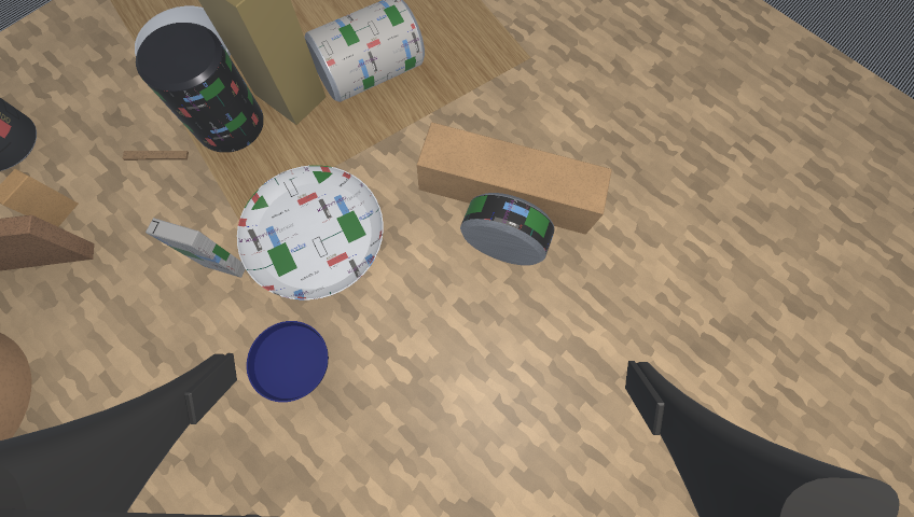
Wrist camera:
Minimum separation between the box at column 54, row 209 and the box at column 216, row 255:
6.0 inches
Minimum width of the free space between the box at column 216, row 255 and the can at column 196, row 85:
4.5 inches
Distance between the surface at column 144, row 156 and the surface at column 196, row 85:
5.7 inches
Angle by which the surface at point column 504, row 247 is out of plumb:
0°
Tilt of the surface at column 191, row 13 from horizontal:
69°
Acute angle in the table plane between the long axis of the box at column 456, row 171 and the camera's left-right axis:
15°
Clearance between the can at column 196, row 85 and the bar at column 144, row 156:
0.6 inches
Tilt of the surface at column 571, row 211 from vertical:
1°
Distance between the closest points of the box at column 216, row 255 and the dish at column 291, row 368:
2.5 inches
